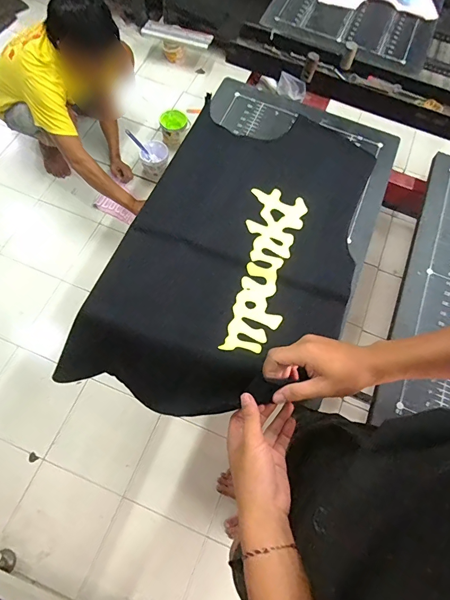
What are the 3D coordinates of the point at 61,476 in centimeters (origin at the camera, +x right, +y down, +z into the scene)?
(-57.5, 61.9, 127.9)

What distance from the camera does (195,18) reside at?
222.0 centimetres

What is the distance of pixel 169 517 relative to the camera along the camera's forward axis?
1.276m

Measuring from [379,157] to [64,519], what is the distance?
1429 mm

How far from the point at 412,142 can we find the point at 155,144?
123.6 cm

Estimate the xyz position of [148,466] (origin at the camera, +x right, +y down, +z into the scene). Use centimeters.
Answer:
(-27.5, 60.2, 131.5)

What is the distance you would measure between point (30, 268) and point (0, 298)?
0.175 m

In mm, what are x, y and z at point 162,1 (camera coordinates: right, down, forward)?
(-381, -1807, 2210)

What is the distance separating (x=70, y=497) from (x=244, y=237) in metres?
1.148

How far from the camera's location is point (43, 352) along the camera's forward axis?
1.484m

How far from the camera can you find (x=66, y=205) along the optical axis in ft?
5.715

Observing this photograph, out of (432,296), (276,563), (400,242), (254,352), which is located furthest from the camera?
(400,242)

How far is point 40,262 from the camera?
161.3 cm

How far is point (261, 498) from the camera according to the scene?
36.5 centimetres

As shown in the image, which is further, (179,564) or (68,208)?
(68,208)

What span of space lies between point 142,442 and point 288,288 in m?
0.983

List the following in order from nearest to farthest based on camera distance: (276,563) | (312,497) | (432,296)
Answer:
1. (276,563)
2. (312,497)
3. (432,296)

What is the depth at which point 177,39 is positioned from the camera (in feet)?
7.021

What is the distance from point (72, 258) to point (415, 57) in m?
1.413

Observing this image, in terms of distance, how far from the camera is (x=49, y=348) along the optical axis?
4.914ft

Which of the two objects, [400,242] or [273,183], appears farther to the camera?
[400,242]

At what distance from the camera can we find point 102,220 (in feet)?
5.620

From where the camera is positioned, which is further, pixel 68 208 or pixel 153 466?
pixel 68 208
